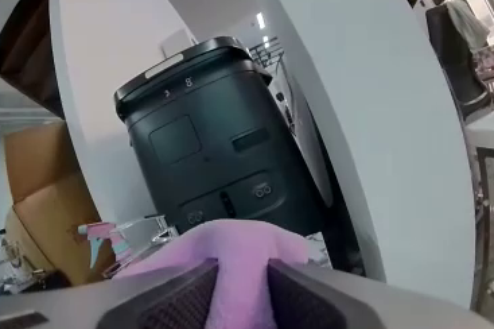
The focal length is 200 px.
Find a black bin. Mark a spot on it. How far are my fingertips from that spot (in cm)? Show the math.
Where the fingertips would meet: at (228, 256), depth ≈ 10.7 cm
Black bin: at (205, 140), depth ≈ 60.4 cm
Forward = object depth − fingertip depth = 60.4 − 10.7 = 49.7 cm
Right of the fingertips ≈ -10.1 cm
Down from the fingertips ≈ -11.3 cm
Distance = √(forward² + right² + down²) = √(49.7² + (-10.1)² + (-11.3)²) = 52.0 cm
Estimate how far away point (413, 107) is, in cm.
25.0
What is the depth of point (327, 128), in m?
0.394
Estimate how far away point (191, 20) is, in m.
4.065
